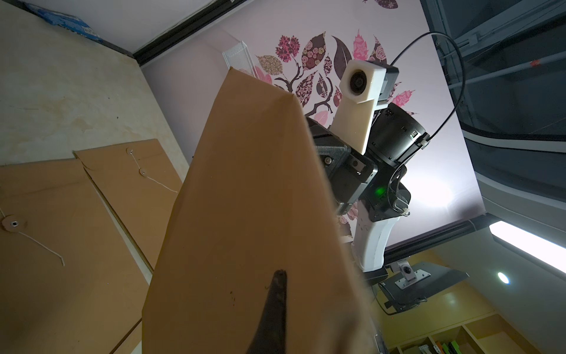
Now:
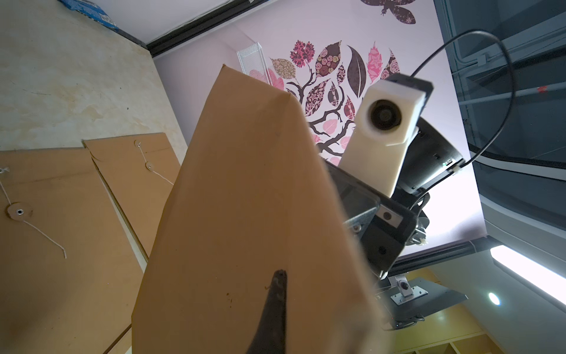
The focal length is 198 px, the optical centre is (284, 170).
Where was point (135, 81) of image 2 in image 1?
[123, 90]
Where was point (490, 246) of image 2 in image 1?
[489, 223]
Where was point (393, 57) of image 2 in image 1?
[378, 44]
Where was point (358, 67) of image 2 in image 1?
[344, 57]
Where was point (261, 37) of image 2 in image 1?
[246, 36]
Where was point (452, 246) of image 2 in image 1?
[451, 226]
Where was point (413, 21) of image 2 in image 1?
[395, 5]
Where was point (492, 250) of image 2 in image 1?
[491, 226]
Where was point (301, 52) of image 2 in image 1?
[286, 46]
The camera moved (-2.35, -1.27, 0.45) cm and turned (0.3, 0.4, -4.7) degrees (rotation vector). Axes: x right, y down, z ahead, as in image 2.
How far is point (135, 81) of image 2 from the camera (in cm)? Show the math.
In image 1: (123, 90)
Lens distortion: small, but non-square pixels can throw off triangulation
Estimated depth ~ 55.4 cm
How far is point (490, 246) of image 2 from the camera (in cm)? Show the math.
In image 1: (489, 223)
Lens distortion: small
Corrected for the turn = (489, 223) rotated by (-0.3, -0.4, 4.7) degrees = (481, 240)
Disparity in x = 481 - 490 = -9 px, too small to triangulate
Estimated depth ~ 69.1 cm
